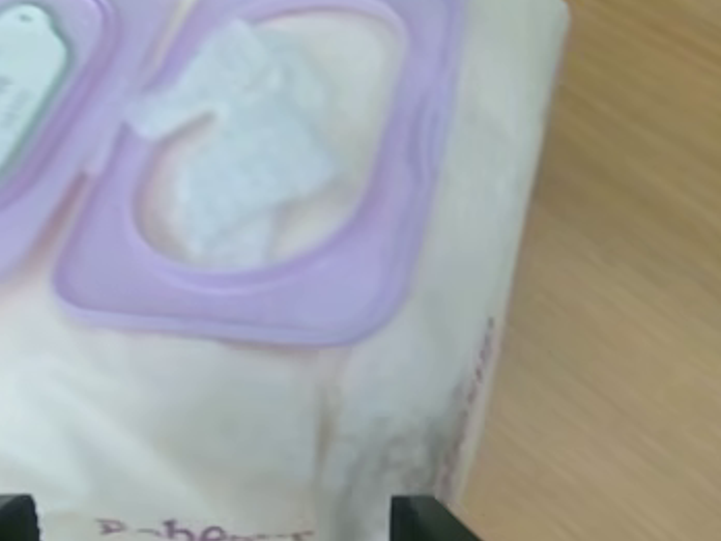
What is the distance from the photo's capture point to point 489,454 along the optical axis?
0.724 ft

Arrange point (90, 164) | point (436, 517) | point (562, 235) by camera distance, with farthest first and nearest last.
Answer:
1. point (562, 235)
2. point (90, 164)
3. point (436, 517)

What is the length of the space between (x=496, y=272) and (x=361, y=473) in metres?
0.053

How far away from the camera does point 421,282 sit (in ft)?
0.491

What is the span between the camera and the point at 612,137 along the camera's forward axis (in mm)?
286

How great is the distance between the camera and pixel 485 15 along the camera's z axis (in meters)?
0.197

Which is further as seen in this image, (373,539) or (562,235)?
(562,235)

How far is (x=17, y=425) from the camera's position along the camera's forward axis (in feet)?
0.466

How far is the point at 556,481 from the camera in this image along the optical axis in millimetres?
219

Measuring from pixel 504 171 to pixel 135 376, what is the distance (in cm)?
8.8

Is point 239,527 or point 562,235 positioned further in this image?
point 562,235

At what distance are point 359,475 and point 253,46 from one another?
0.310ft

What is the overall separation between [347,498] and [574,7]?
244mm

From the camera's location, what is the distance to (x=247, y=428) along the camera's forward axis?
0.139 m

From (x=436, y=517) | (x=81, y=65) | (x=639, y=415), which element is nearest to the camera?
(x=436, y=517)

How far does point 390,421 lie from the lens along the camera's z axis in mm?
137

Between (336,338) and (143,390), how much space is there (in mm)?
36

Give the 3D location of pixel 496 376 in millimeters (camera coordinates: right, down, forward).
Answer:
(39, 31, 234)

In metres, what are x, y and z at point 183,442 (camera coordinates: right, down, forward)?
(-0.031, 0.030, 0.139)

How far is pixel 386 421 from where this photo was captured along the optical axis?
13.7 cm

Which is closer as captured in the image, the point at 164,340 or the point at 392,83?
the point at 164,340

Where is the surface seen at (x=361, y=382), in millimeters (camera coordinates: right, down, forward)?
(0, 19, 137)

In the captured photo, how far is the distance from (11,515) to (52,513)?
0.042m
